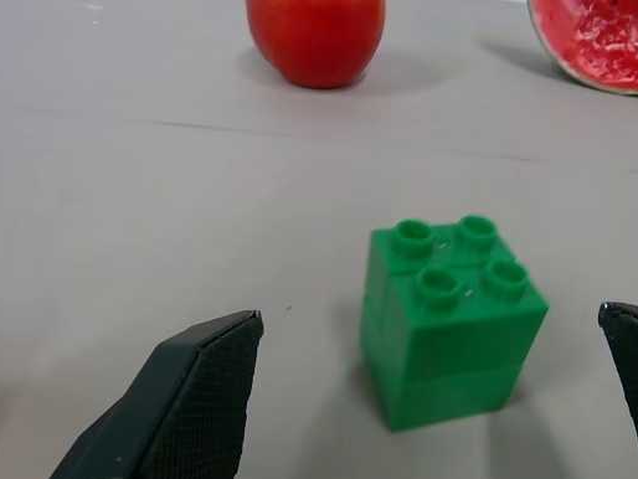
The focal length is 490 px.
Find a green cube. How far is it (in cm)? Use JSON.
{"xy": [453, 317], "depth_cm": 10.0}
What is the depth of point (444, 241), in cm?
11.8
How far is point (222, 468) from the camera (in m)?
0.079
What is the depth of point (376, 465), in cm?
11.1
